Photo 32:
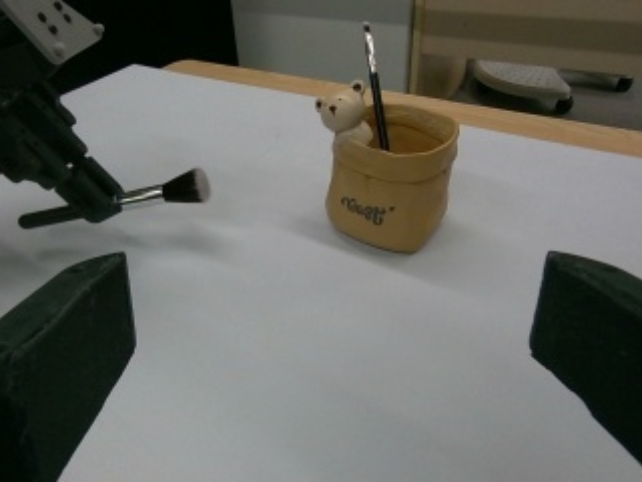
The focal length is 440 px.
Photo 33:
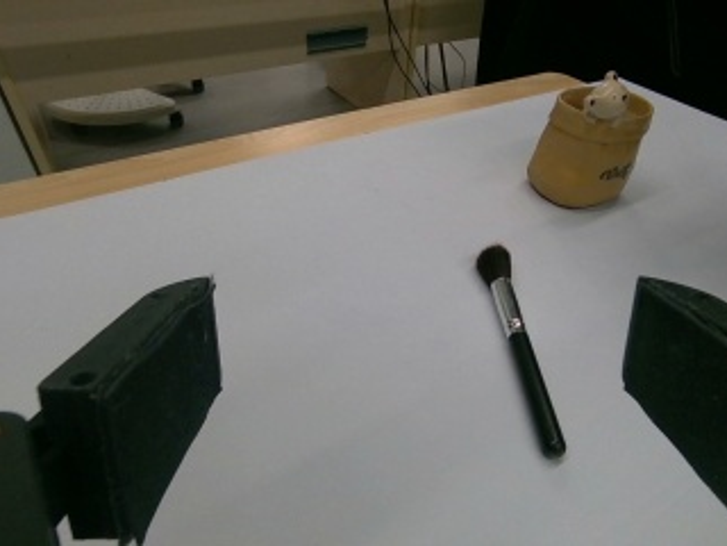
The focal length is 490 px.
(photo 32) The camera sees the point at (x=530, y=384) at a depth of 22 cm.
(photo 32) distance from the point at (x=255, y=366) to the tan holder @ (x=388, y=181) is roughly 13 cm
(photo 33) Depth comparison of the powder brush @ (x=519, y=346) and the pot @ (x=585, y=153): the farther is the pot.
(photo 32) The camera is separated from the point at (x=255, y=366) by 24 cm.
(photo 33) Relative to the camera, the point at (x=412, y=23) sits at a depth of 160 cm.
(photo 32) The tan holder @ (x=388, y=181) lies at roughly 26 cm from the camera.
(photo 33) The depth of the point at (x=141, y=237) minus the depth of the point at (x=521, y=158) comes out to -11 cm.
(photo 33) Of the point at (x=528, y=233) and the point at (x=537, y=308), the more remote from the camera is the point at (x=528, y=233).
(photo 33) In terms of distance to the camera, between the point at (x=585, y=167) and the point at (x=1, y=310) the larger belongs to the point at (x=585, y=167).
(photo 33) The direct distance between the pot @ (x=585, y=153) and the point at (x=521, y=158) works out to 10 cm.
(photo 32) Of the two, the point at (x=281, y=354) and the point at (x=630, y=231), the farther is the point at (x=630, y=231).
